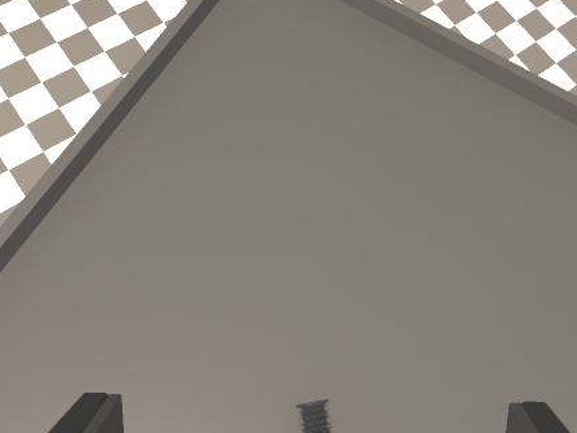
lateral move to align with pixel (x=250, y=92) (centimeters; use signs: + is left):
2
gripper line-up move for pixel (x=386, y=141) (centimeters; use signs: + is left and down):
[-2, -5]
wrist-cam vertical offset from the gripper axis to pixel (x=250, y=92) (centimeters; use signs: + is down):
-6
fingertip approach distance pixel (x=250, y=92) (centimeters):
6
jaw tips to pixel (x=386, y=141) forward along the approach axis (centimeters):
6
